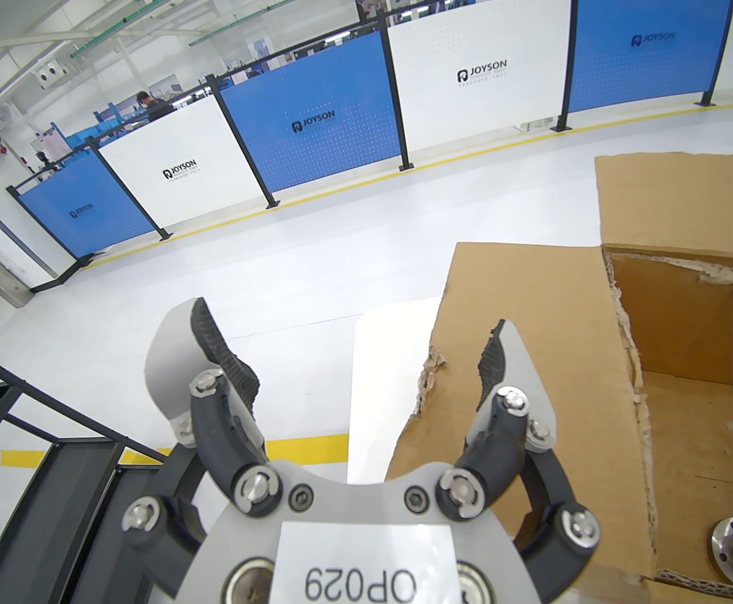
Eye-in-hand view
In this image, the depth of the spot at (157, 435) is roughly 4.1 feet.
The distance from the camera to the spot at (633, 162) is 0.8 feet.
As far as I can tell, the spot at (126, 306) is 7.3 feet from the camera.
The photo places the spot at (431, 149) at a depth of 8.5 feet.
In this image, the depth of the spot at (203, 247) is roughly 8.6 feet.
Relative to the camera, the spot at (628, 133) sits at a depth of 6.4 feet.
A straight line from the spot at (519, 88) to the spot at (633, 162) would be 9.2 feet long.
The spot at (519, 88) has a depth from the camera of 7.1 feet.
